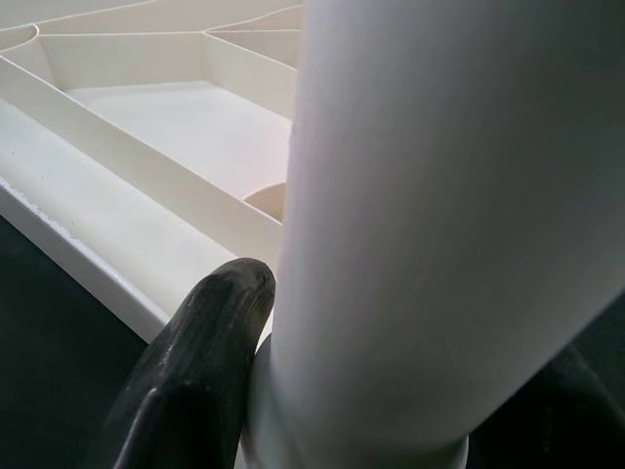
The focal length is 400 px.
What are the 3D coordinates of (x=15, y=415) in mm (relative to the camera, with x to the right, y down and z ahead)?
(-87, 54, 115)

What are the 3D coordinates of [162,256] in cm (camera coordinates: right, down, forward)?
(-6.0, 1.0, 15.9)

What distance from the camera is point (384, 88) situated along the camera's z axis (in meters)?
0.045

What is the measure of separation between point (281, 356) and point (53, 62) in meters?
0.269

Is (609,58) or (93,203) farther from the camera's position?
(93,203)

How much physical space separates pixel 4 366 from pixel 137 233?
0.064 metres

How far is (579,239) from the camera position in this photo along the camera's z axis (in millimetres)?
49

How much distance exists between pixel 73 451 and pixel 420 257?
0.116m

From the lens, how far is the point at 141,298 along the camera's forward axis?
0.123 m

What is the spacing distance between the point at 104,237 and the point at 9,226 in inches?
1.74

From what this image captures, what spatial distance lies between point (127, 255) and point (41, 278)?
0.033 metres

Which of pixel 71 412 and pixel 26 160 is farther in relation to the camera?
pixel 26 160

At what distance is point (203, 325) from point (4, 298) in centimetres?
12.5

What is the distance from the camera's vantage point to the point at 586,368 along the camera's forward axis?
0.199 ft

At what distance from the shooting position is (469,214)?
0.161 ft

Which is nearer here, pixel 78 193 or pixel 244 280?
pixel 244 280

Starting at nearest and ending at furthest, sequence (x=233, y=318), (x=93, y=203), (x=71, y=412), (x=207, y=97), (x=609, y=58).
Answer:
(x=609, y=58)
(x=233, y=318)
(x=71, y=412)
(x=93, y=203)
(x=207, y=97)

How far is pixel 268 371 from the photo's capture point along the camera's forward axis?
2.56 inches

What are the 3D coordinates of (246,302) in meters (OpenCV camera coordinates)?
(-0.012, 0.013, 0.071)

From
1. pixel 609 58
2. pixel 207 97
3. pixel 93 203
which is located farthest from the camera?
pixel 207 97

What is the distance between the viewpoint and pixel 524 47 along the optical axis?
0.132ft

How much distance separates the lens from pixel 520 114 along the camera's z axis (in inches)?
1.69

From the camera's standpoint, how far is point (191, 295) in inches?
2.76
